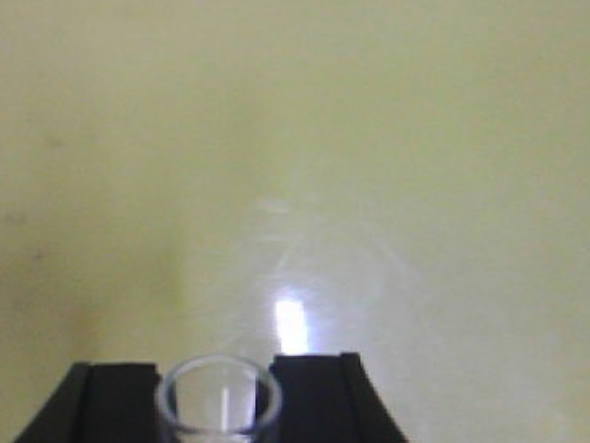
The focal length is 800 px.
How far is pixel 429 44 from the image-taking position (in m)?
0.20

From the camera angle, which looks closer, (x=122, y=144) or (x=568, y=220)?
(x=122, y=144)

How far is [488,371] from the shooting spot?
0.667 ft

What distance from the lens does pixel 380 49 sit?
196mm

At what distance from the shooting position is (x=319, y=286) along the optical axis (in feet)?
0.63

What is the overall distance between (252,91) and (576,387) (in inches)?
4.33

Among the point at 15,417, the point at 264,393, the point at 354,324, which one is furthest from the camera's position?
the point at 354,324

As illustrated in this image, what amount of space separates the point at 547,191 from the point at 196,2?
3.90 inches

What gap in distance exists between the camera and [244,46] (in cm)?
18.6

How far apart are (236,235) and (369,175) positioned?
36mm

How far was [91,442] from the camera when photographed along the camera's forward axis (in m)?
0.09

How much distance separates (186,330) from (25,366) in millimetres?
37

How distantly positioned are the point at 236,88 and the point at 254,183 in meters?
0.02

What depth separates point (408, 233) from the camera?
198 mm

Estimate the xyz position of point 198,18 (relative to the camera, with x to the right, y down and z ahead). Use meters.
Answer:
(-0.022, -0.047, 0.183)

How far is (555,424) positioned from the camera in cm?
20.8

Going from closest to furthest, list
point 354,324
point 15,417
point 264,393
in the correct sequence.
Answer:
1. point 264,393
2. point 15,417
3. point 354,324

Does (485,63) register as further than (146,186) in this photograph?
Yes

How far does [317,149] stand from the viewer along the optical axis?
7.53 inches

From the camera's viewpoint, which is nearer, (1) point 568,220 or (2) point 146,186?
(2) point 146,186

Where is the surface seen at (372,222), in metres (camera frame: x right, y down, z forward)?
(0.019, 0.000, 0.195)

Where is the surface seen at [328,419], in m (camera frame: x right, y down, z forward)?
(0.004, 0.023, 0.093)
